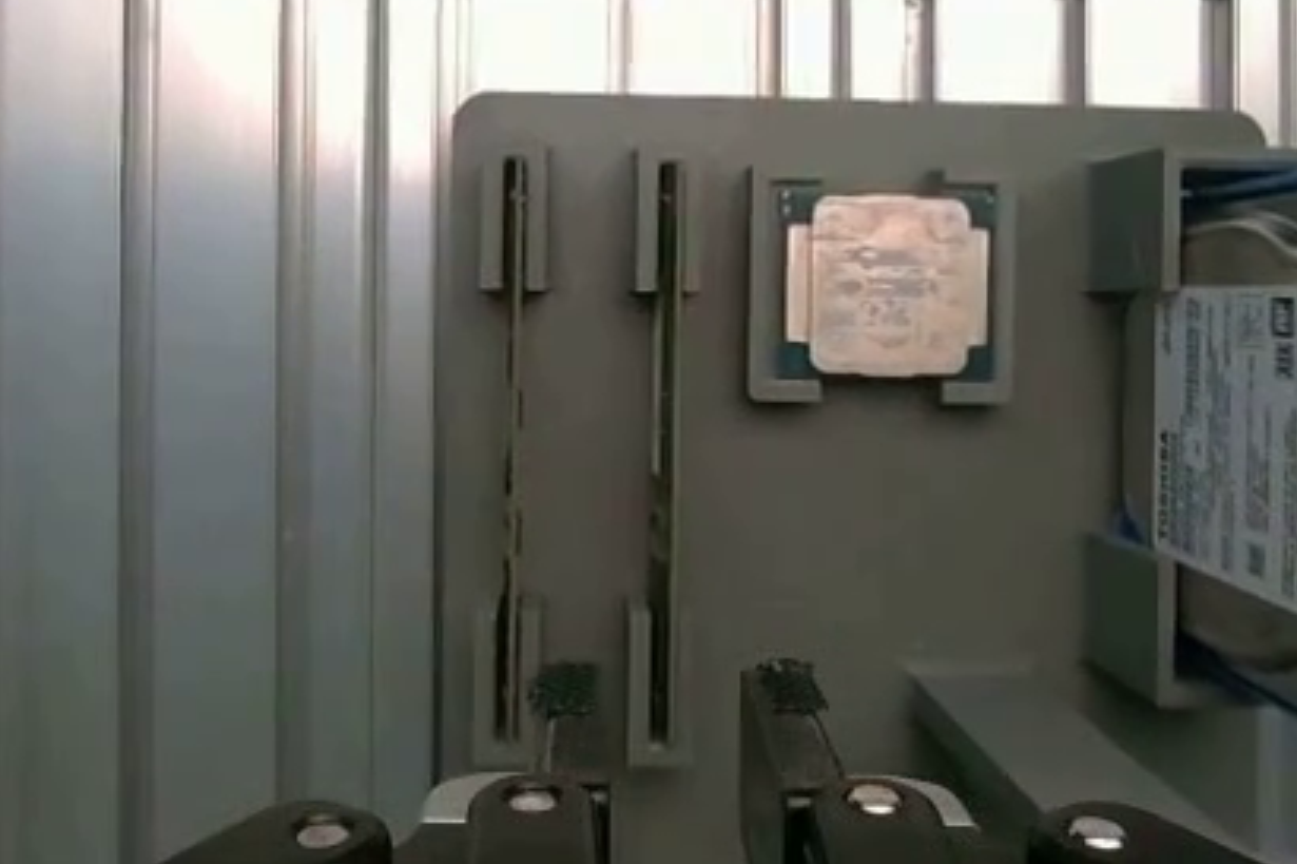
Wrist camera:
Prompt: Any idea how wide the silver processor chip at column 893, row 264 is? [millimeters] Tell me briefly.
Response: Measured across, the silver processor chip at column 893, row 264 comes to 44 millimeters.

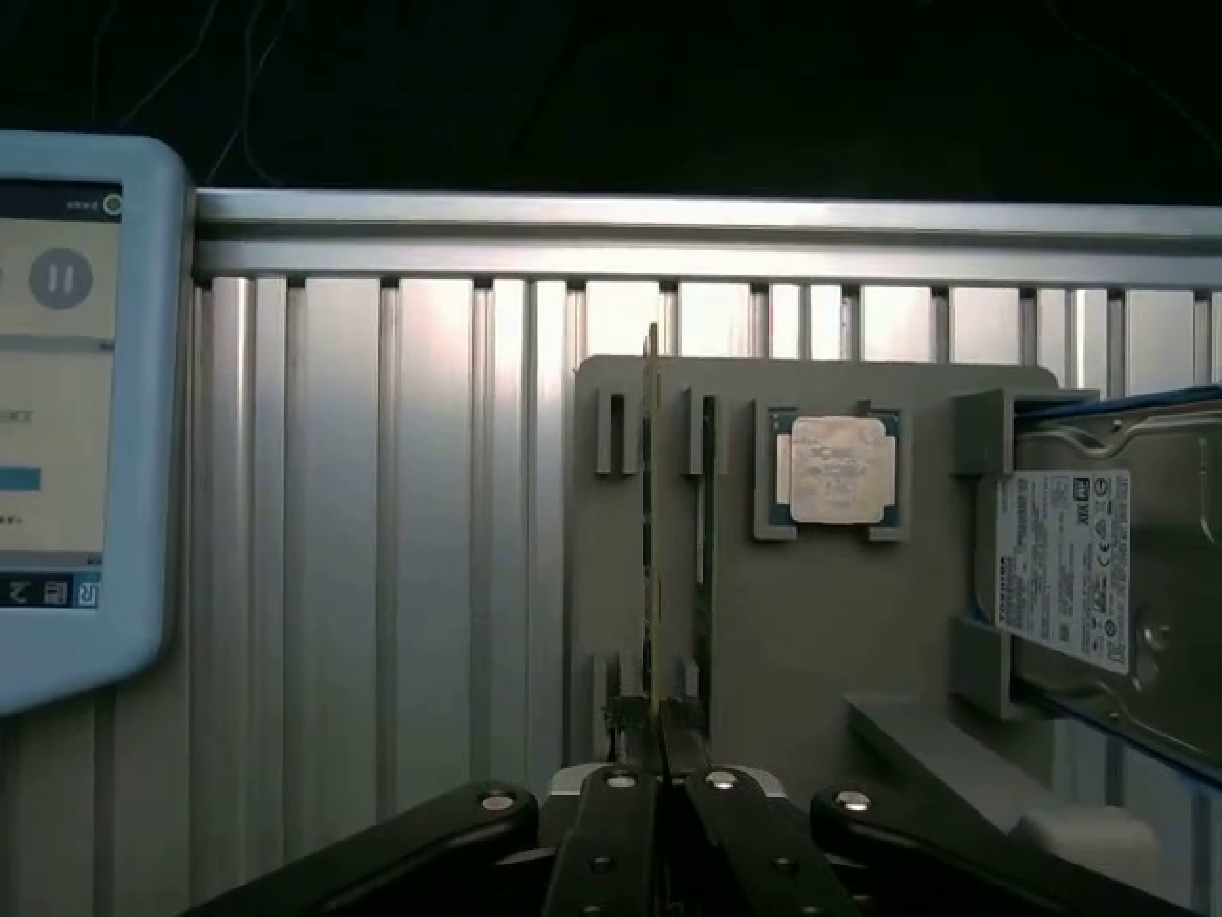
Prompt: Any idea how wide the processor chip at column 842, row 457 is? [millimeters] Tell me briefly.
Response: Measured across, the processor chip at column 842, row 457 comes to 43 millimeters.

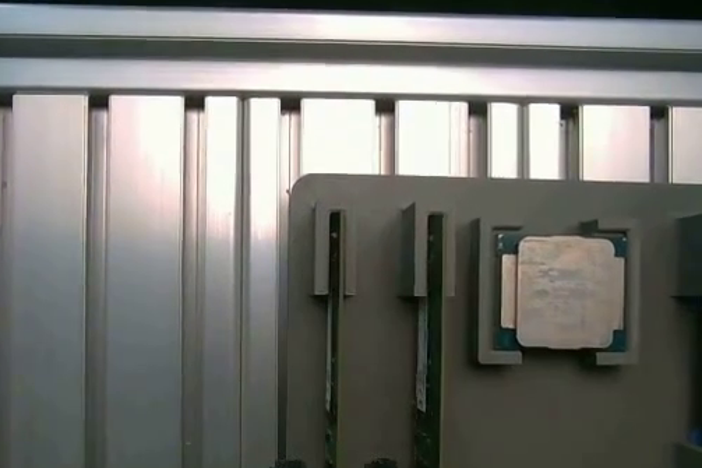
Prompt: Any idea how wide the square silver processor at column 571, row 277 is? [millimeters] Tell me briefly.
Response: Measured across, the square silver processor at column 571, row 277 comes to 43 millimeters.

